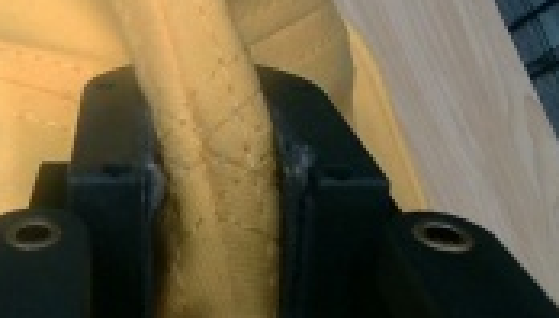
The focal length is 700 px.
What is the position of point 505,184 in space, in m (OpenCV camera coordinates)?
(0.144, 0.015, 0.505)

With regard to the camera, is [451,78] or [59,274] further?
[451,78]

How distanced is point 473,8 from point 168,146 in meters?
0.50

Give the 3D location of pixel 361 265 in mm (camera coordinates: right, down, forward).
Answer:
(9, 12, 85)

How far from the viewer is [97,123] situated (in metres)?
0.09

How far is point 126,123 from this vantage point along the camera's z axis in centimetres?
8.6

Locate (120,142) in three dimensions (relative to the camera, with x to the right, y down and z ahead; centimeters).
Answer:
(-1.9, -0.2, 8.1)

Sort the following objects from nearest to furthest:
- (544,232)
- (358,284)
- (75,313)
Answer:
(75,313) < (358,284) < (544,232)

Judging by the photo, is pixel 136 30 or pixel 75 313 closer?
pixel 75 313

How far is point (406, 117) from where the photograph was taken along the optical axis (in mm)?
499

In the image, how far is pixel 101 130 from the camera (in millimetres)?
83

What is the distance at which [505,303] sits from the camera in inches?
2.69

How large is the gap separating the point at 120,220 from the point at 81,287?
0.049 feet

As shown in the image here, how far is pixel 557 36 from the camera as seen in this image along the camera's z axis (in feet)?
4.61

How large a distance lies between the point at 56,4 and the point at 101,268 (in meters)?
0.05

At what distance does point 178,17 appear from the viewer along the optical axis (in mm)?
87

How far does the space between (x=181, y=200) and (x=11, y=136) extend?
0.123 feet

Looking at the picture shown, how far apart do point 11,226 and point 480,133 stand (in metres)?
0.47

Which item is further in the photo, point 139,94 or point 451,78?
point 451,78

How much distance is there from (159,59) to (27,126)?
3.4 centimetres

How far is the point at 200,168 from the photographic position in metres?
0.09

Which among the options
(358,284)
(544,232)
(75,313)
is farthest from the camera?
(544,232)

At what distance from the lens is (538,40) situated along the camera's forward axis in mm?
1385
